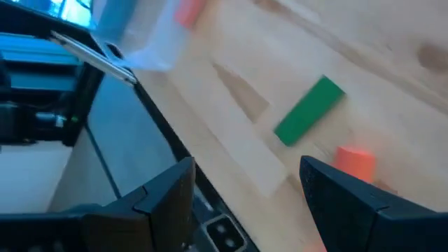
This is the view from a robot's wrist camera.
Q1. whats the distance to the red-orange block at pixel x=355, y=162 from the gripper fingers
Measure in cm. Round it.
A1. Approximately 12 cm.

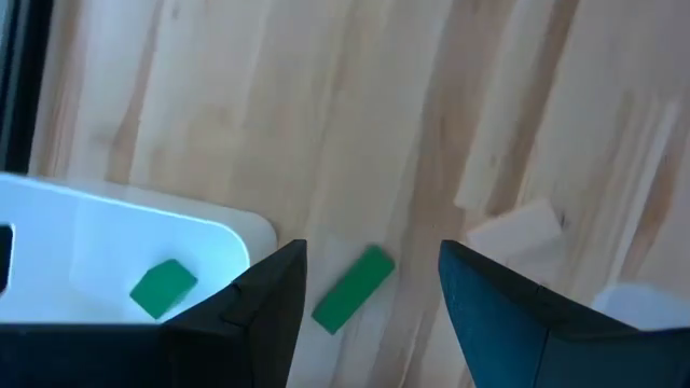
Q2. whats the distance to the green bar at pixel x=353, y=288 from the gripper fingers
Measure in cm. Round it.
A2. Approximately 17 cm.

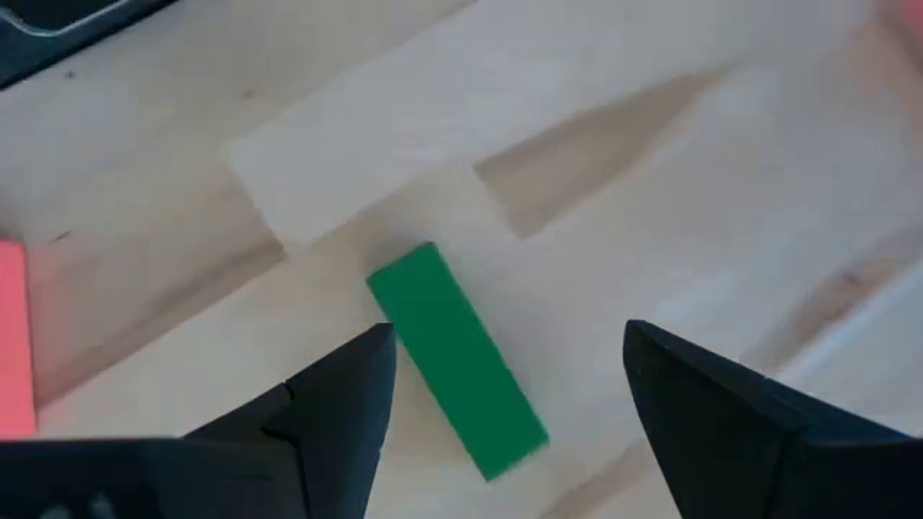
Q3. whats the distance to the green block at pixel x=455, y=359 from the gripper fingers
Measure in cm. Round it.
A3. Approximately 4 cm.

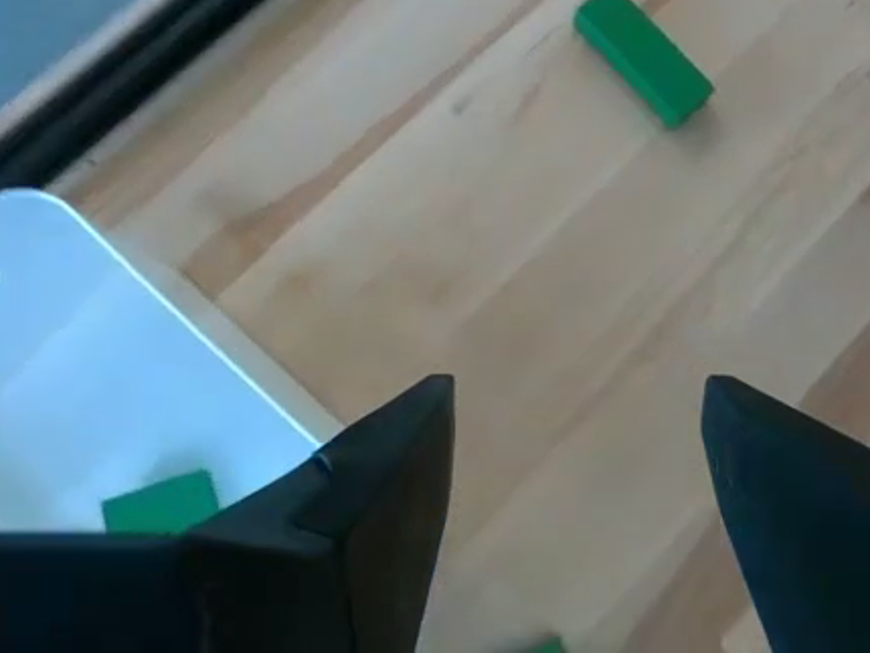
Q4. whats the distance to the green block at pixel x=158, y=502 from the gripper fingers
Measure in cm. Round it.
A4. Approximately 23 cm.

